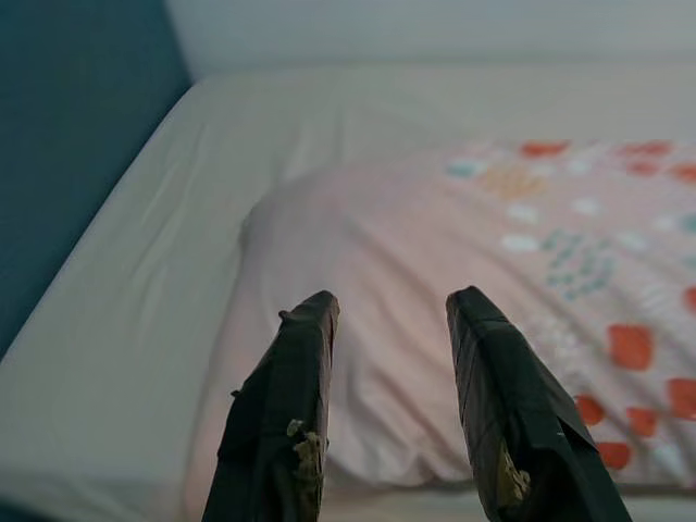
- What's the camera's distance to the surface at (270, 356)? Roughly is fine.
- 3 inches
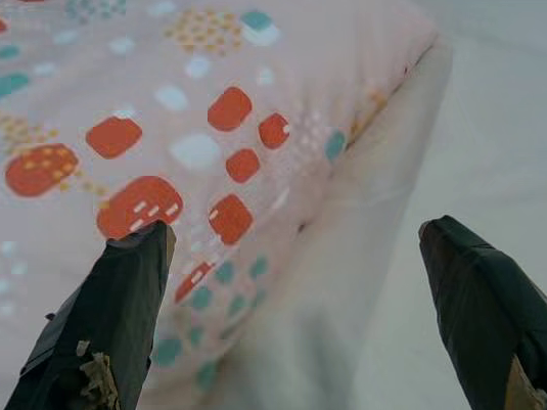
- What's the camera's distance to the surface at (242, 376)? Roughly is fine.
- 11 inches
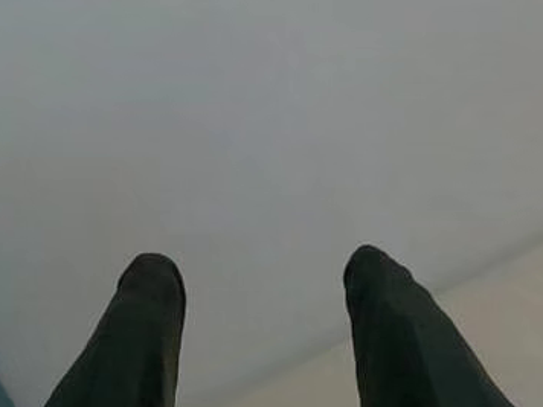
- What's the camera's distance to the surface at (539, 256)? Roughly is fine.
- 36 inches
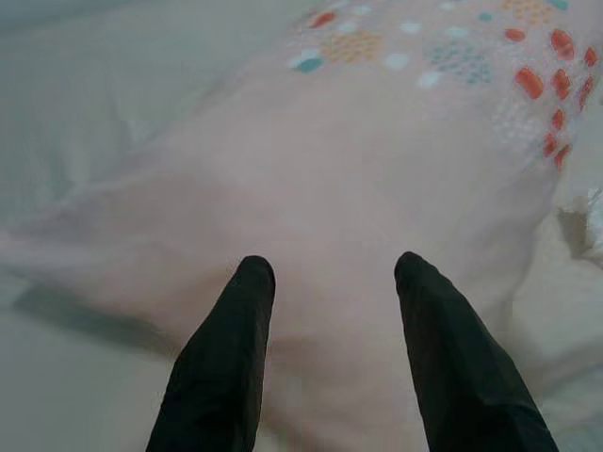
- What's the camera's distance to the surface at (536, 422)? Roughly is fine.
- 2 inches
